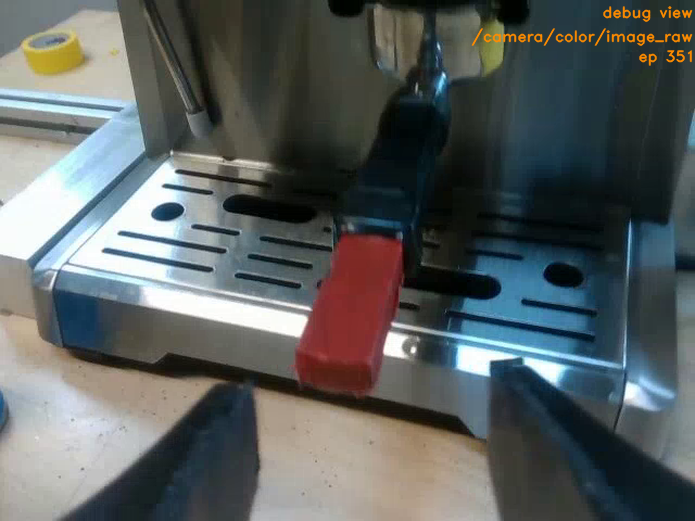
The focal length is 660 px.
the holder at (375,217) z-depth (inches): 7.9
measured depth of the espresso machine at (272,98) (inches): 15.2
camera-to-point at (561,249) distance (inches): 13.5
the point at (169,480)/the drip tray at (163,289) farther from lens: drip tray at (163,289)
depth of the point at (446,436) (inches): 12.9
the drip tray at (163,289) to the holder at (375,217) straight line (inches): 6.8
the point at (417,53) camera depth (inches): 10.5
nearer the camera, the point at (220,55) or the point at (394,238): point at (394,238)
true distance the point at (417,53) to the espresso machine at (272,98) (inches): 5.5
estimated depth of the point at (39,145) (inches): 22.1
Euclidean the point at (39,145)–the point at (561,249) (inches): 17.4
